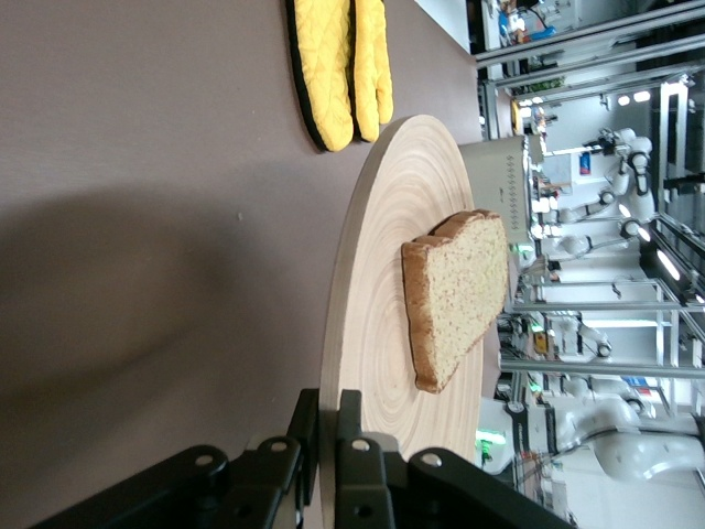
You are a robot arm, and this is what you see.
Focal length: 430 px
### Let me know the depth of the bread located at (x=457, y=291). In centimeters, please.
roughly 26.3cm

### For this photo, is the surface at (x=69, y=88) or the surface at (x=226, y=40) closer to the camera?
the surface at (x=69, y=88)

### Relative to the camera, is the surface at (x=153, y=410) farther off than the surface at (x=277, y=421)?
no

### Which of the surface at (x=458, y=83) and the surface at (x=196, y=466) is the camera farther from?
the surface at (x=458, y=83)

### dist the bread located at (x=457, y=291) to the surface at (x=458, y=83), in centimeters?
roughly 112.2cm

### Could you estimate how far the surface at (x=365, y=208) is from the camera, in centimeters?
roughly 15.7cm

